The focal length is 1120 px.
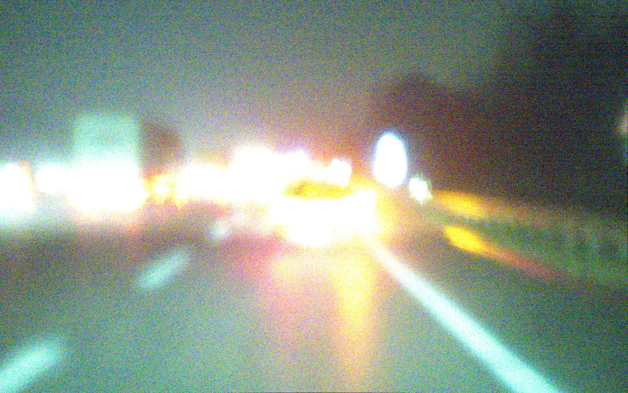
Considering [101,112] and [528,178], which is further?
[101,112]

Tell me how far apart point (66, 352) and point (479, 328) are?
424 centimetres

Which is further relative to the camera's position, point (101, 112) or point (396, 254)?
point (101, 112)

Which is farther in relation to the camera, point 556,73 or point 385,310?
point 556,73

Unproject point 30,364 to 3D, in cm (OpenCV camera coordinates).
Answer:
(-229, 139, 912)

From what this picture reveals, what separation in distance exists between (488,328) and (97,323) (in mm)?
3988

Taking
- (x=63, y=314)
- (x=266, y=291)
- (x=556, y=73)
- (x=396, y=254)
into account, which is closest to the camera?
(x=63, y=314)

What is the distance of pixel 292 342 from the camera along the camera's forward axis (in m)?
10.3

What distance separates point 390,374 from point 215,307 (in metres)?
4.44

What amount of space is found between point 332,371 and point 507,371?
140 cm

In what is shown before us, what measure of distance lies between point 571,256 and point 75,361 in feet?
40.3

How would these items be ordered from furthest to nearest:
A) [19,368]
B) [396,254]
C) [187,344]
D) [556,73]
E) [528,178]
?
1. [528,178]
2. [396,254]
3. [556,73]
4. [187,344]
5. [19,368]

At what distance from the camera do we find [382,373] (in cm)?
885

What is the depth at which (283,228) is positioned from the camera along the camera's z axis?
2027 cm

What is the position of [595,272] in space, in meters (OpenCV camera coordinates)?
(4.52, 1.27, 17.89)

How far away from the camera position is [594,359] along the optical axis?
9.58 m

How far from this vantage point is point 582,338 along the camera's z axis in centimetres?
1097

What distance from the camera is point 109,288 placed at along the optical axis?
1520 centimetres

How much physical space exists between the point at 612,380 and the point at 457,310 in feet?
14.5

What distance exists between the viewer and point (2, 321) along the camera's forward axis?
11709 mm

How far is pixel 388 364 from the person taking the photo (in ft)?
30.1

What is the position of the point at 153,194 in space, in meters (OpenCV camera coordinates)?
(-6.31, 0.06, 44.68)

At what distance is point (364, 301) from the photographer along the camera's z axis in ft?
44.2
